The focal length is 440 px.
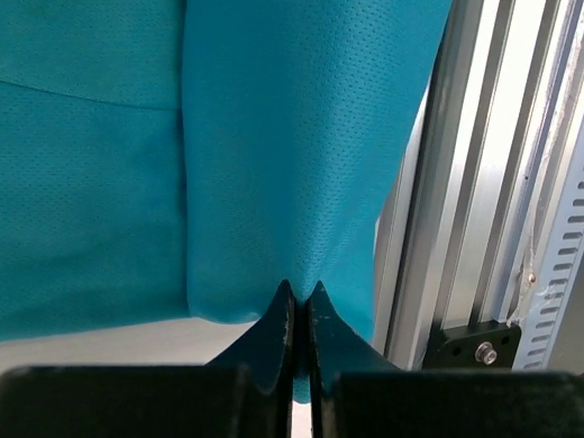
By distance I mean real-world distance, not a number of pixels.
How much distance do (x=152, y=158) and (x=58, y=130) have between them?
3.2 centimetres

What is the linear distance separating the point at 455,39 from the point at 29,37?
0.587ft

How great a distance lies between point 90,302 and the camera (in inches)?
7.01

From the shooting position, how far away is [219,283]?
0.168 metres

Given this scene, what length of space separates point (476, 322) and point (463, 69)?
153mm

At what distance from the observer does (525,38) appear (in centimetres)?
21.6

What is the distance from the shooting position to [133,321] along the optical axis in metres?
0.186

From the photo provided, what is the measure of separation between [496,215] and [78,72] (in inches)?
8.52

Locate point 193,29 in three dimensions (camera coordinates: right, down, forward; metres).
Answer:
(-0.033, -0.064, 0.152)

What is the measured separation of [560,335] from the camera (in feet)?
1.008

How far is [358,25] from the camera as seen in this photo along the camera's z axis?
0.120 metres

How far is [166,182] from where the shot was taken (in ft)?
0.576

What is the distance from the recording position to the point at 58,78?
15.3cm

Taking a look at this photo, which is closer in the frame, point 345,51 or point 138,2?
point 345,51

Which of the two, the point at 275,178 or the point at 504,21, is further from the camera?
the point at 504,21

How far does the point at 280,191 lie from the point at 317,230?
0.69 inches

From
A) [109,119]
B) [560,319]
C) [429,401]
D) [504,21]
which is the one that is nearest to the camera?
[429,401]

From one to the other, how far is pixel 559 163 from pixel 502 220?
1.91 inches

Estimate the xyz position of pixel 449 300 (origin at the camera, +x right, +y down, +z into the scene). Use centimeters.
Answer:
(9.3, 4.8, 25.3)

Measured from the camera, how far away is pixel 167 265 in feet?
0.606

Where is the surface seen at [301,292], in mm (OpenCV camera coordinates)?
(3, 22, 131)

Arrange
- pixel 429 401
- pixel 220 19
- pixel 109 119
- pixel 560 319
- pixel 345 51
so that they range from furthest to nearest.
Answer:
pixel 560 319, pixel 109 119, pixel 220 19, pixel 345 51, pixel 429 401
